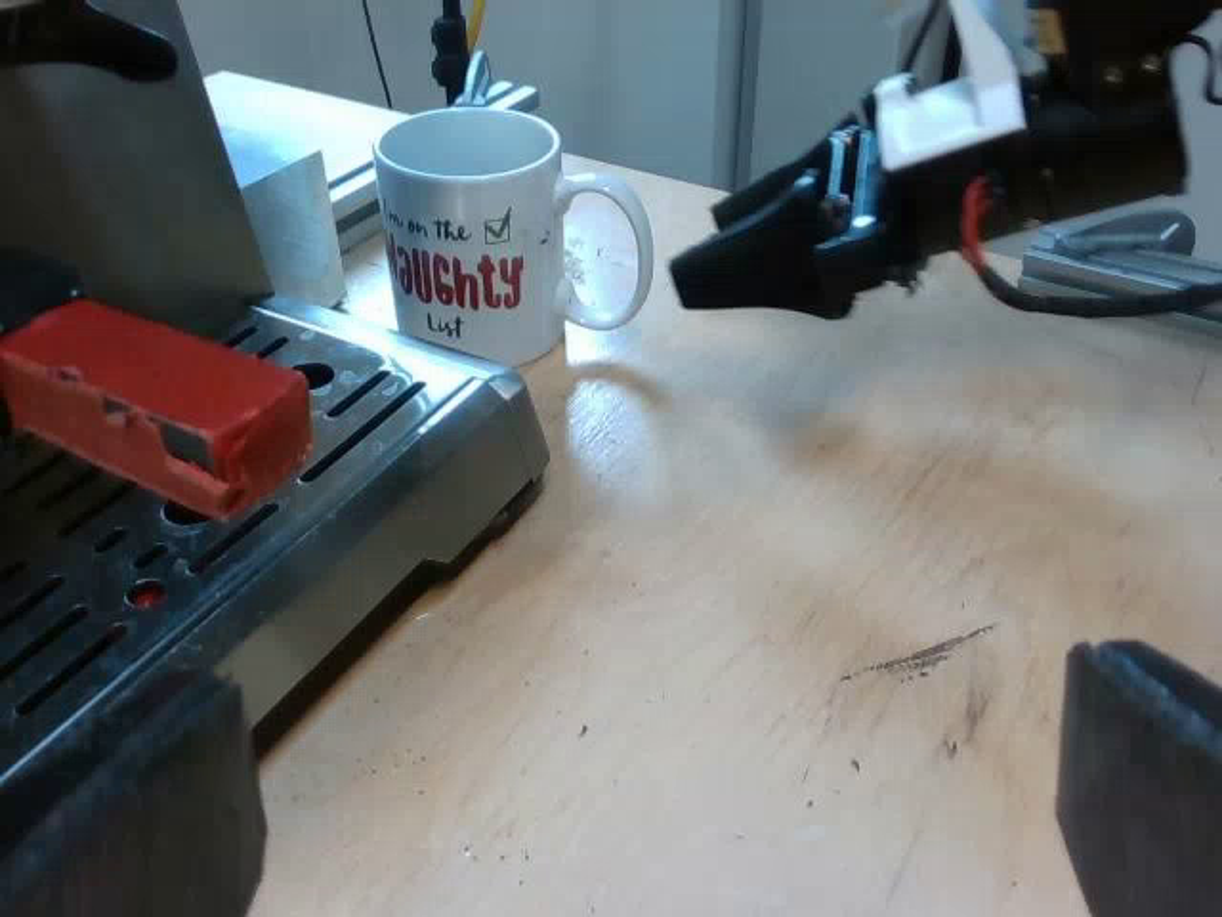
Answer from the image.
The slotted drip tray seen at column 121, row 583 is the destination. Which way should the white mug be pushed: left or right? left
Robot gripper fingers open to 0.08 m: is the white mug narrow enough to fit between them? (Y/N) N
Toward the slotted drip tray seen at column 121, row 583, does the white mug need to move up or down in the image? down
